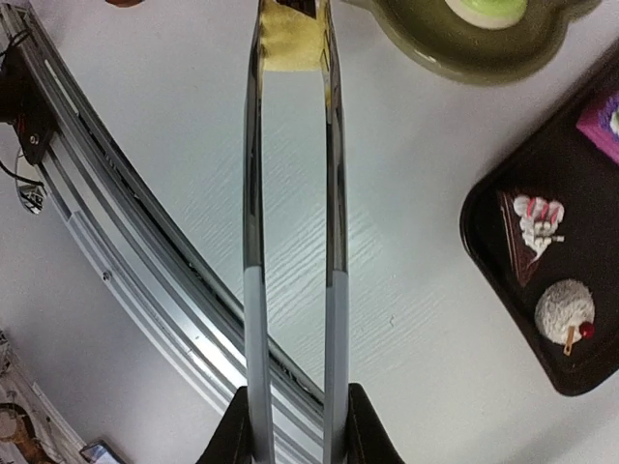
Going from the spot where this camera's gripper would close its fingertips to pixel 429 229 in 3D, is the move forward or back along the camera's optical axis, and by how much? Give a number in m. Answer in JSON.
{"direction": "forward", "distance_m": 0.151}

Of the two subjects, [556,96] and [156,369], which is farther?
[156,369]

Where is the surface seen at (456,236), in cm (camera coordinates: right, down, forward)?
(11.9, 0.3, 23.9)

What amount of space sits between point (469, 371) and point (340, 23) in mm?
317

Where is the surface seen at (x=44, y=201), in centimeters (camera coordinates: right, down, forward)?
(-32.9, -4.0, 33.6)

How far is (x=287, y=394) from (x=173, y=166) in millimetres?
246

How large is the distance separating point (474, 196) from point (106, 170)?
0.34m

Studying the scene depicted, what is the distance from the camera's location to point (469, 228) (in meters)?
0.22

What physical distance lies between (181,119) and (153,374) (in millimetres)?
288

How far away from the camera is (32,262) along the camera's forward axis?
14.68 inches

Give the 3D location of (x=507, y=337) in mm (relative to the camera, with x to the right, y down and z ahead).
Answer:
(179, 92, 244)

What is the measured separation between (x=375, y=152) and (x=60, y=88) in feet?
1.23

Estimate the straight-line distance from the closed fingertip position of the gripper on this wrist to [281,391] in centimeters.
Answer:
23.6

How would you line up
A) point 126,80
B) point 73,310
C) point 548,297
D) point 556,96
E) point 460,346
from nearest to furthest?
1. point 556,96
2. point 548,297
3. point 460,346
4. point 126,80
5. point 73,310

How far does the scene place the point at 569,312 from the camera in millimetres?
198

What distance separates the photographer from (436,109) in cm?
22.3

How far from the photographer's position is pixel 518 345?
0.797ft

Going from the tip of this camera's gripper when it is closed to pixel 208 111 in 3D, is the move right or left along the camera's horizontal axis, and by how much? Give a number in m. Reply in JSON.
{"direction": "left", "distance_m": 0.081}

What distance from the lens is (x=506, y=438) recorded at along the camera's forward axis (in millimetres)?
264

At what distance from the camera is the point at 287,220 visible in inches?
10.69

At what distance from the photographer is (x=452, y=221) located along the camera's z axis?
23.8 cm

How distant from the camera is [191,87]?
0.874ft

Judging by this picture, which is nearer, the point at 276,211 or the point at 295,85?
the point at 295,85

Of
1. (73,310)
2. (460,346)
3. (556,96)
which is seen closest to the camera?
(556,96)

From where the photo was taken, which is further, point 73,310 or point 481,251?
point 73,310

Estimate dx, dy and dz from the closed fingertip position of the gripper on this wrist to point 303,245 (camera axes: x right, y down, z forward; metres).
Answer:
(0.001, -0.042, 0.179)

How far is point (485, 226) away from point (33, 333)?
65.4cm
